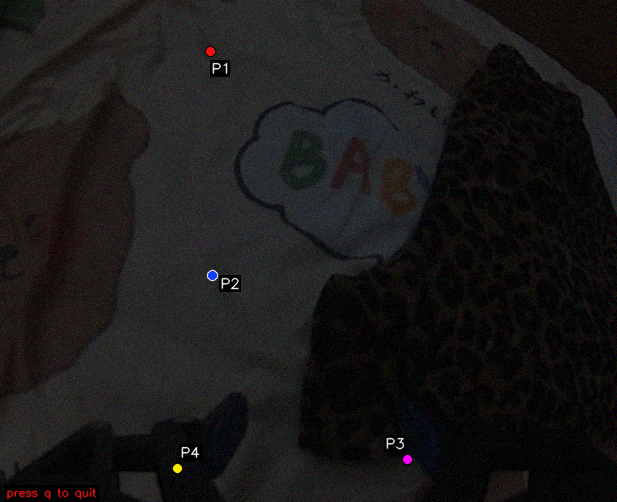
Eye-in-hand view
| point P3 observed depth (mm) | 189 |
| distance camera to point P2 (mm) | 188 |
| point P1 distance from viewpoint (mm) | 250 |
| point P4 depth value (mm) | 70 |
